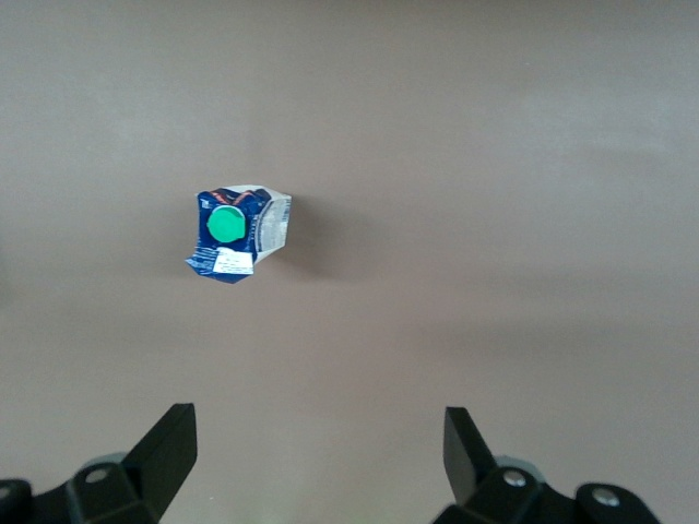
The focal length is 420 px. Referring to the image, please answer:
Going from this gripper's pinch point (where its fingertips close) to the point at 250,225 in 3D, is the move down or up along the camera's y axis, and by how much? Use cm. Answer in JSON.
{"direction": "up", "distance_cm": 9.5}

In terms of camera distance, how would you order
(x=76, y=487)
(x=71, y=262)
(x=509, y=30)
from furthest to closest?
(x=71, y=262), (x=509, y=30), (x=76, y=487)

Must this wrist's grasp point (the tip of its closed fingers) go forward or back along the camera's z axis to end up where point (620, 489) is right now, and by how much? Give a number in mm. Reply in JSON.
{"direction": "back", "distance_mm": 63}

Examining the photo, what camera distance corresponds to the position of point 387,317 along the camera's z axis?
607mm

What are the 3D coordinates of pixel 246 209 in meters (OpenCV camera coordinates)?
(-0.098, -0.051, 0.391)

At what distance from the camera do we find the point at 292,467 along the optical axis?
65.8 centimetres

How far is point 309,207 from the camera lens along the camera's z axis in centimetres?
57.5

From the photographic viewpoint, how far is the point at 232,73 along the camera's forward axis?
0.54m

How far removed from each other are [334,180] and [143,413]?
0.45m

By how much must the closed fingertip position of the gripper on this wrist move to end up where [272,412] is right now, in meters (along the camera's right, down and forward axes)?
(-0.110, 0.165, 0.475)

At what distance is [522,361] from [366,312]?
9.58 inches

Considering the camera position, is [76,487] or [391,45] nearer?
[76,487]

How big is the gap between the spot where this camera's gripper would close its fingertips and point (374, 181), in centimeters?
44.0

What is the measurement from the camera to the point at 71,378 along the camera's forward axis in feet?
2.06

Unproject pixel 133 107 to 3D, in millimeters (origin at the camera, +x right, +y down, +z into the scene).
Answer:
(-285, -204, 547)

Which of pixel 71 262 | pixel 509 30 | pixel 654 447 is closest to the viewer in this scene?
pixel 509 30

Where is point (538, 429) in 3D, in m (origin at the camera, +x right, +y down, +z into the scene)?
(0.287, 0.255, 0.644)

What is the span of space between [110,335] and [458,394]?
520 mm

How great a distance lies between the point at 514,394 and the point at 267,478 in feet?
1.33

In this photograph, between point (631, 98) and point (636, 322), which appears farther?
point (636, 322)

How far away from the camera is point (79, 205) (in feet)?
1.88

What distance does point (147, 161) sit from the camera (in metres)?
0.56

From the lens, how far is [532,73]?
1.768 feet

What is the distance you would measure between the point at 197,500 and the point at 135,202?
47.6cm

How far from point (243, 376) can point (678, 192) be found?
0.66m

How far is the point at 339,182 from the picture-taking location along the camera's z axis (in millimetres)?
568
